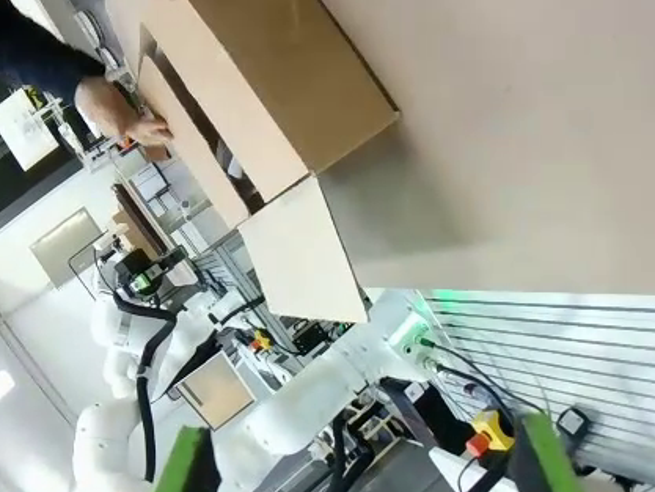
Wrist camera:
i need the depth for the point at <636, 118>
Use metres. About 0.291 m from the camera.
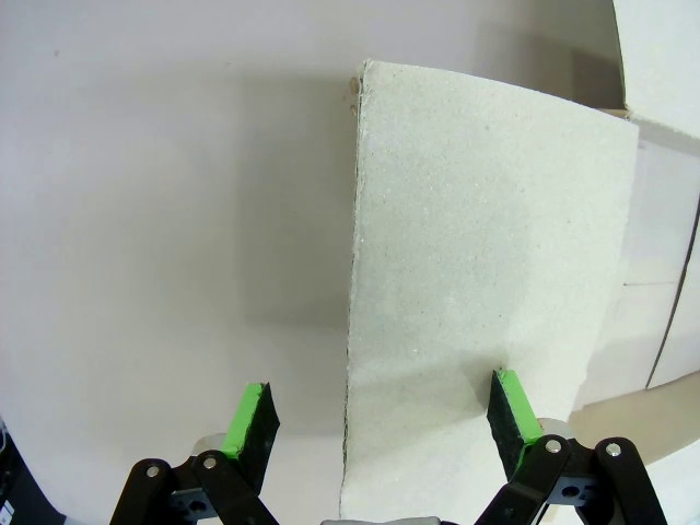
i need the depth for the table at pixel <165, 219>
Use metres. About 0.224 m from the camera.
